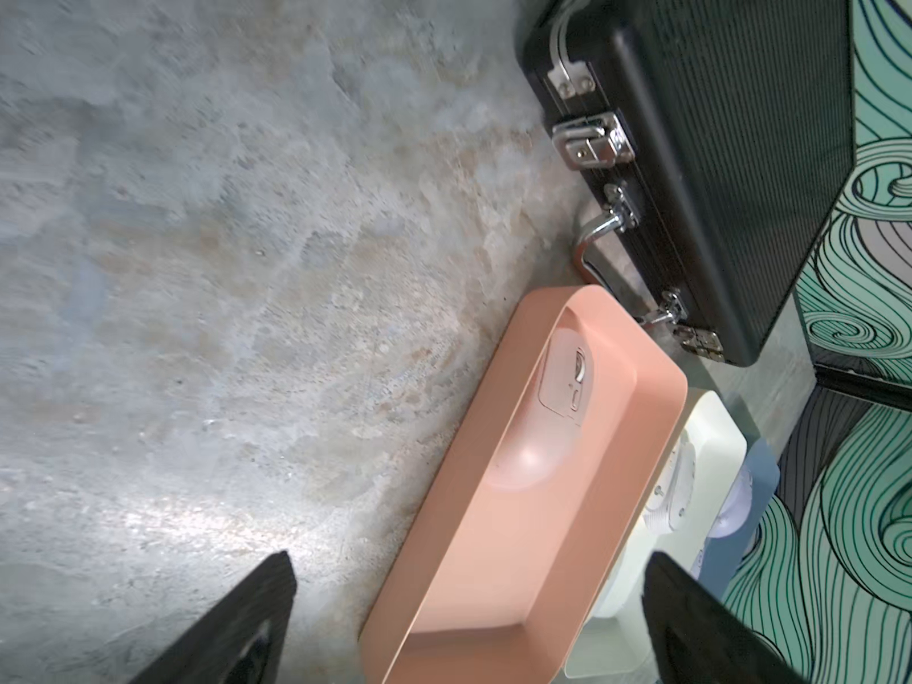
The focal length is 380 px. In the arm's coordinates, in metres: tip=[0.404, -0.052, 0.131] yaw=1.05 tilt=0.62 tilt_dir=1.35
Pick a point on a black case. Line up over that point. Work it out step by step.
Black case: at (697, 148)
Spot straight below the gripper: (330, 395)
Error right in the picture: about 0.181 m
Error up in the picture: about 0.111 m
Picture right, in the arm's axes = (cos(yaw), sin(yaw)) = (cos(1.05), sin(1.05)) = (0.498, 0.867)
Picture up, in the arm's axes = (-sin(yaw), cos(yaw)) = (-0.867, 0.498)
Move = error right * picture right + error up * picture up = 0.181 * (0.498, 0.867) + 0.111 * (-0.867, 0.498) = (-0.006, 0.212) m
Target = tip + move = (0.404, -0.052) + (-0.006, 0.212) = (0.398, 0.160) m
Distance to move = sqrt((-0.006)^2 + 0.212^2) = 0.212 m
Already lined up (within 0.02 m)? 0.212 >= 0.02, so no
